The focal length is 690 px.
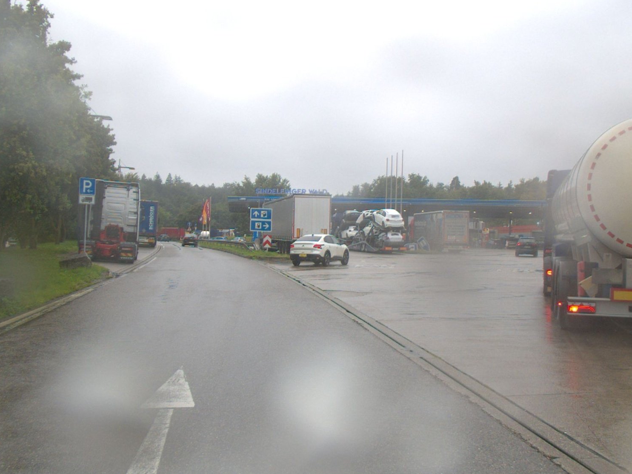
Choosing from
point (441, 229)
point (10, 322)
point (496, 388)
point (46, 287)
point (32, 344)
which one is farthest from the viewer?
point (441, 229)

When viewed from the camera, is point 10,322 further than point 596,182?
Yes

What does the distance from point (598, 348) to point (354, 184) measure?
3575 cm

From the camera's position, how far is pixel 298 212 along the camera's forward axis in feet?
148

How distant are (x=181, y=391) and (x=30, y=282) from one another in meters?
13.2

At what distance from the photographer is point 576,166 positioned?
33.2 feet

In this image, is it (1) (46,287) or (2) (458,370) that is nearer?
(2) (458,370)

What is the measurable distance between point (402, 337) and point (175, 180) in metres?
53.9

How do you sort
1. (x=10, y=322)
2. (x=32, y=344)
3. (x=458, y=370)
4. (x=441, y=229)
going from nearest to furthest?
(x=458, y=370) < (x=32, y=344) < (x=10, y=322) < (x=441, y=229)

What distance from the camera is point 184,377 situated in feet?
24.3

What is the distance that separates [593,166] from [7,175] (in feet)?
50.8

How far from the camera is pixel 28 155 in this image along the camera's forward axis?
1840 centimetres

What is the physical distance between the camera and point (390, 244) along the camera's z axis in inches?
2283

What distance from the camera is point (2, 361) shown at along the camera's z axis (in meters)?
8.20

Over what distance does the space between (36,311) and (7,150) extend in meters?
7.28

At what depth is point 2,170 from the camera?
19.3 meters

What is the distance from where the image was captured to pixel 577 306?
32.0ft

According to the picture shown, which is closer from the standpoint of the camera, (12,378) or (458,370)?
(12,378)

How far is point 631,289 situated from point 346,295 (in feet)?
29.1

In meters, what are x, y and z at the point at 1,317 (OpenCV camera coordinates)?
(-5.58, 1.36, 12.19)

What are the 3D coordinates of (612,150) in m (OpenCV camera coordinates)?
(4.41, -1.23, 10.24)

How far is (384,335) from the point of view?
426 inches

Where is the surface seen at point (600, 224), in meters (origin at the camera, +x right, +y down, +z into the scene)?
(4.29, -0.18, 10.35)
